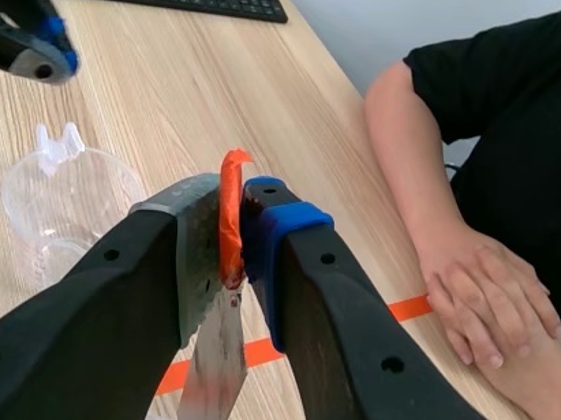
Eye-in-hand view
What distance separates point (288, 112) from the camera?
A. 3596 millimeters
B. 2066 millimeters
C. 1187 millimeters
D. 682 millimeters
D.
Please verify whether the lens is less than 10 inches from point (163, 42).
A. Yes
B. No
B.
